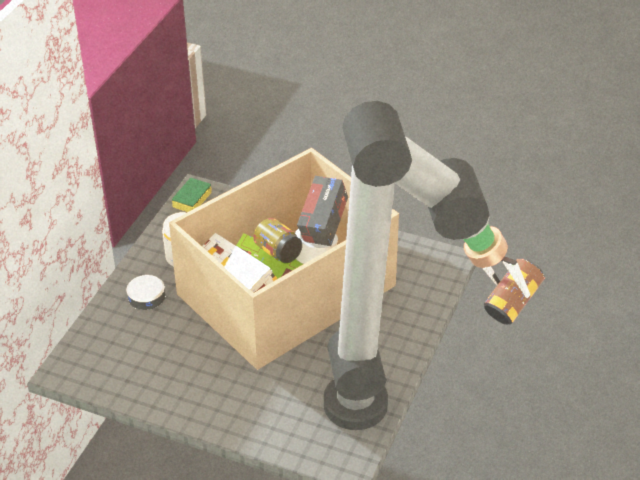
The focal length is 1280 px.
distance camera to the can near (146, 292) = 2.9 m
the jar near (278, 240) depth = 2.8 m
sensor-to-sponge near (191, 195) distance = 3.1 m
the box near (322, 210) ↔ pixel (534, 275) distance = 0.5 m
